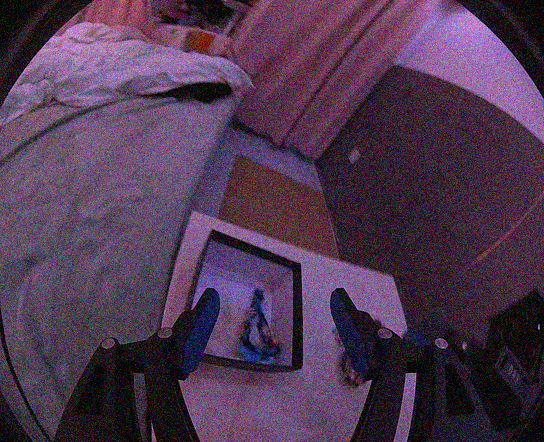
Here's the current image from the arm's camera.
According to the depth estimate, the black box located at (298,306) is 0.20 m from the camera.
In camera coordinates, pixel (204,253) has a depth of 0.18 m.
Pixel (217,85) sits 0.52 m from the camera.
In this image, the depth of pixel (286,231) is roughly 1.04 m.
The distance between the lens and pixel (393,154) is 0.94 m.
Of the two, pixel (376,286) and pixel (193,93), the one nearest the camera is pixel (376,286).
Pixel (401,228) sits 0.80 m from the camera.
